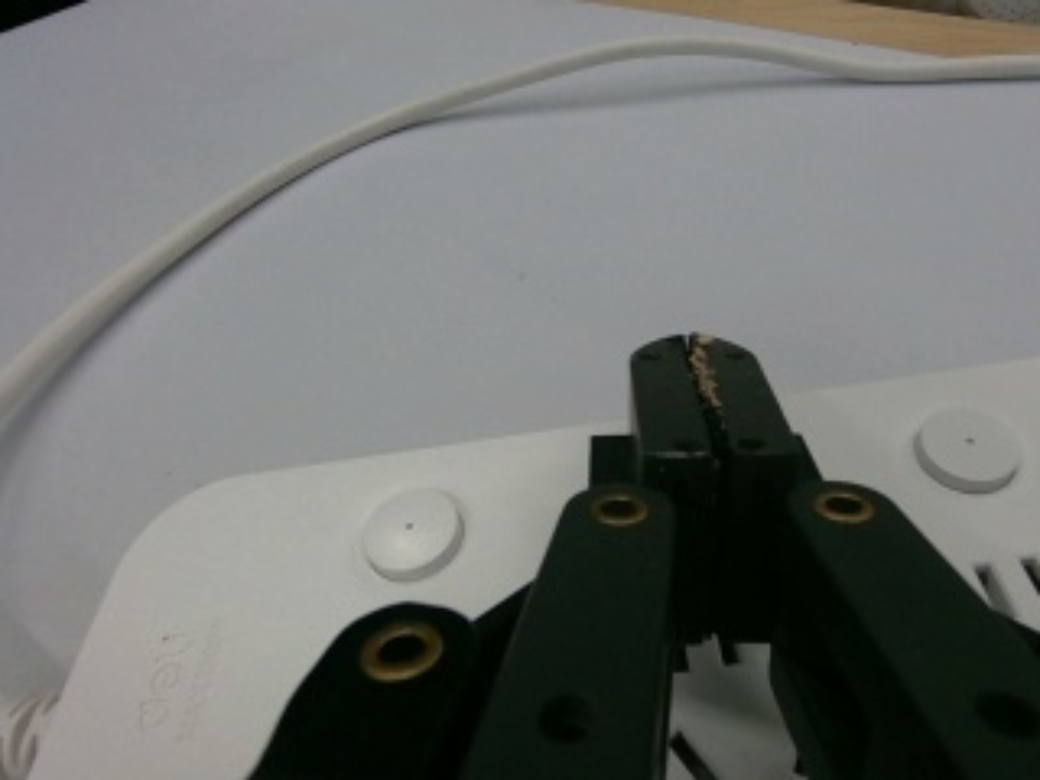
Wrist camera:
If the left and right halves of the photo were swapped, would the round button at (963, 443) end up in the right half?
No
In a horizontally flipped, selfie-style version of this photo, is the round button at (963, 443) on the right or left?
Left
